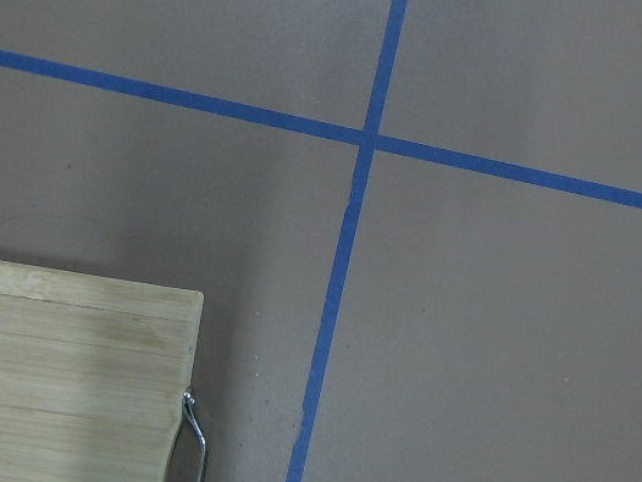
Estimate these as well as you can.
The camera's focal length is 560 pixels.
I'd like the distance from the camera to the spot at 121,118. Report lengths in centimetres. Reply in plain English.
37.6 cm from the camera.
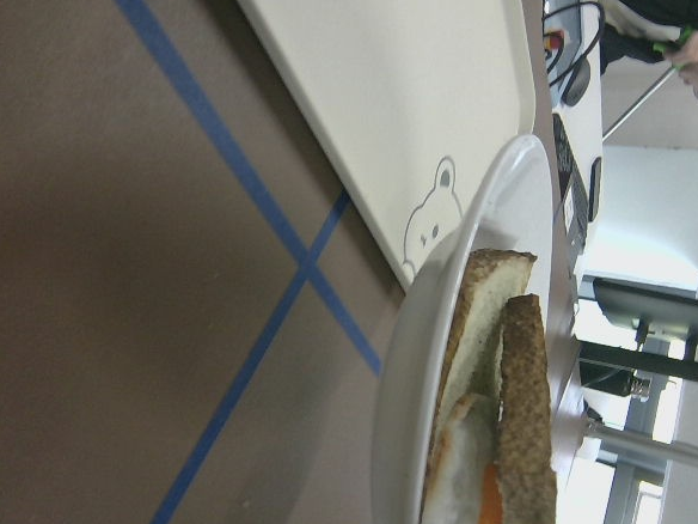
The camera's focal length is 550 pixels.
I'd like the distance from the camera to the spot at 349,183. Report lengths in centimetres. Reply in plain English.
29.7 cm from the camera.
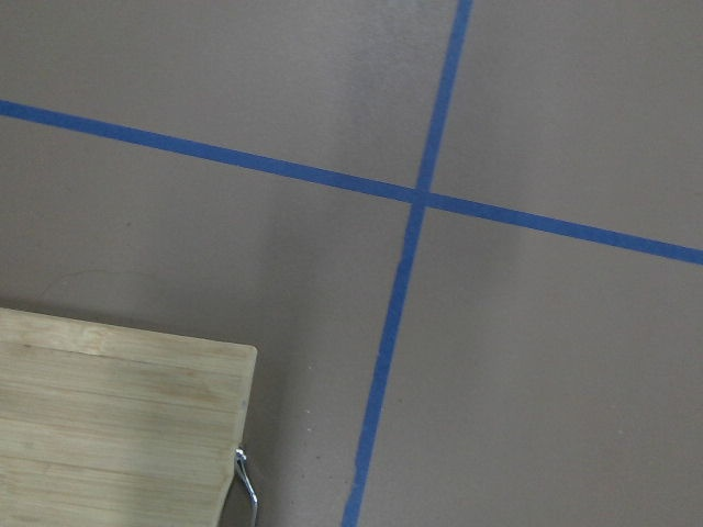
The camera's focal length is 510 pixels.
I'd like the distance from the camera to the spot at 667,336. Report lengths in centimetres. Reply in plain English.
38.3 cm from the camera.
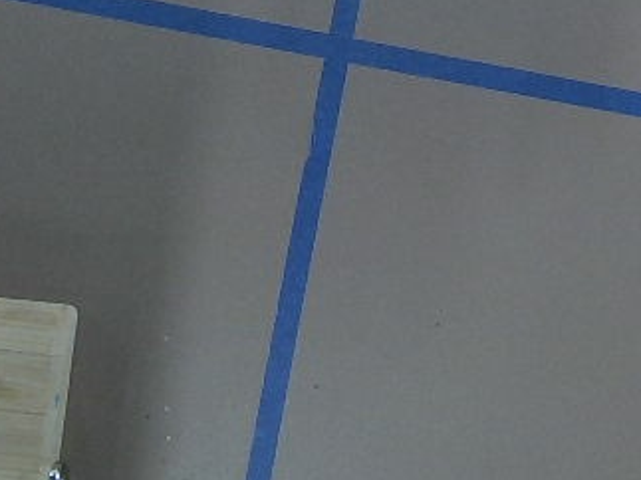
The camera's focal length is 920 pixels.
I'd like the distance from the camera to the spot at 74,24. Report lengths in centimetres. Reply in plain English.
37.0 cm from the camera.
